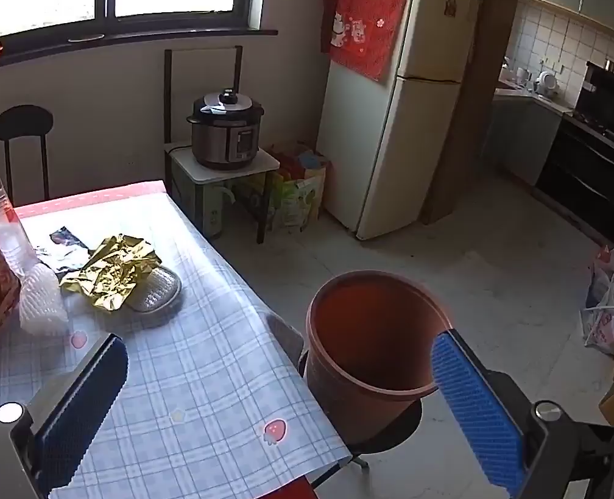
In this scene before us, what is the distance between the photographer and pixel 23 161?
1.146 metres

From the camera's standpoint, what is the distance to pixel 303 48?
5.527 feet

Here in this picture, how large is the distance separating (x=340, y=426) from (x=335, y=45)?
1.596m

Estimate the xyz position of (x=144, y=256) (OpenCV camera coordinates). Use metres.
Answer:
(-0.231, 0.012, 0.500)

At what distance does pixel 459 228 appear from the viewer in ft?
7.199

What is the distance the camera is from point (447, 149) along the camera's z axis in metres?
1.870

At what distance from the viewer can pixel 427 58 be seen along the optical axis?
1373mm

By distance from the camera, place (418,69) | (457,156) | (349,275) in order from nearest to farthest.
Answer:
1. (349,275)
2. (418,69)
3. (457,156)

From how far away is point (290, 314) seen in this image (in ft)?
4.855

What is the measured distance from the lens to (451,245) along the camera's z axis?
2033mm

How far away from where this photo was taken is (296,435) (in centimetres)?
36.1

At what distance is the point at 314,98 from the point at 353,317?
1.539 m

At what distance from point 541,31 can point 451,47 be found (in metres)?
2.306

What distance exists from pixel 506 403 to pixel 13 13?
1.695 m

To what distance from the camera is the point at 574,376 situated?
54.52 inches

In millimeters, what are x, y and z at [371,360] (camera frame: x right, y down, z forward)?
(133, 226, 736)

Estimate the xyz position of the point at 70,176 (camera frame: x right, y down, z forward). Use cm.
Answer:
(-100.5, -30.0, 135.3)

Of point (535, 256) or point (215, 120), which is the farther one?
point (535, 256)

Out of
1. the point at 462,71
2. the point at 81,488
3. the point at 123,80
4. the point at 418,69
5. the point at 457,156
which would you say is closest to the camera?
the point at 81,488

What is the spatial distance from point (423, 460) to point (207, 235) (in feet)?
4.306

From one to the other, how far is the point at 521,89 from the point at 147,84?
2.884m

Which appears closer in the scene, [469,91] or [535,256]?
[469,91]

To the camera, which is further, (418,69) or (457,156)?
(457,156)
